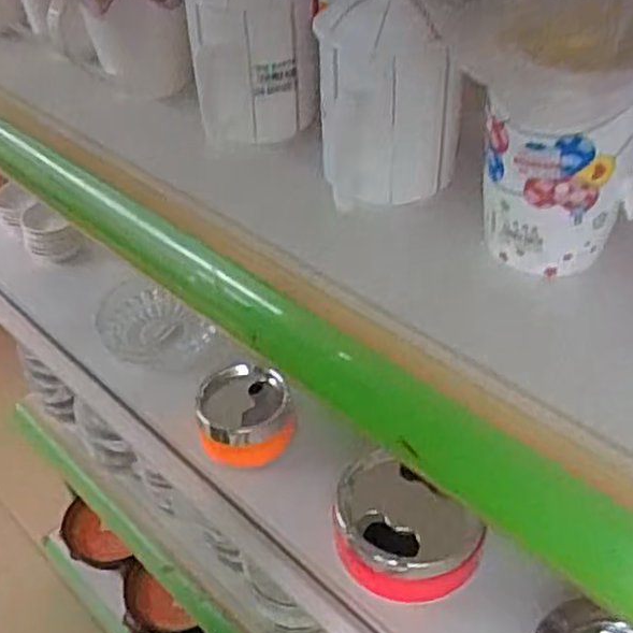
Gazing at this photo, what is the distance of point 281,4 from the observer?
478mm

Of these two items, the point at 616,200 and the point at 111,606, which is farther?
the point at 111,606

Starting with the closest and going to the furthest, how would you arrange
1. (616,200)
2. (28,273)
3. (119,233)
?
(616,200), (119,233), (28,273)

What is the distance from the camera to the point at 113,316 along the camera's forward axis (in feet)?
2.710

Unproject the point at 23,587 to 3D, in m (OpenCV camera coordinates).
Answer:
(-0.590, 0.545, 1.521)

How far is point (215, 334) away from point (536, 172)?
0.462 meters

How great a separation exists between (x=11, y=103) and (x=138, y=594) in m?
0.848

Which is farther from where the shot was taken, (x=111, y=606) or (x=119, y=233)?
(x=111, y=606)

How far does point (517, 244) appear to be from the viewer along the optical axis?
41.6 cm

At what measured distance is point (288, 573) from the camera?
62.0 centimetres

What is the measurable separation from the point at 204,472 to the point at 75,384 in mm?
205

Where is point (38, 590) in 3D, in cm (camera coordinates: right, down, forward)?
(-55.5, 54.6, 150.7)

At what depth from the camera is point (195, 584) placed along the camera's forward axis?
3.157ft

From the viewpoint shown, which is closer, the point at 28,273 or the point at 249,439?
the point at 249,439

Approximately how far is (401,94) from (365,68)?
0.086 feet

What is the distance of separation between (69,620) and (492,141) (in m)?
1.364

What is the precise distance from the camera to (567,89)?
0.339 metres

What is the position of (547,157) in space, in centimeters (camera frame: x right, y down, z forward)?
(11.0, -7.6, 37.0)

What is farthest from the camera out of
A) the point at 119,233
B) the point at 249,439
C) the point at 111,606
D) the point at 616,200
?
the point at 111,606

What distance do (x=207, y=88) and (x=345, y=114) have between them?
4.44 inches

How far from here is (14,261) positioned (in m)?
0.944

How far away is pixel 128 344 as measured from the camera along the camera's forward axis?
31.13 inches

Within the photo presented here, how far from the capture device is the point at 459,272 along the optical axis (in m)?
0.448
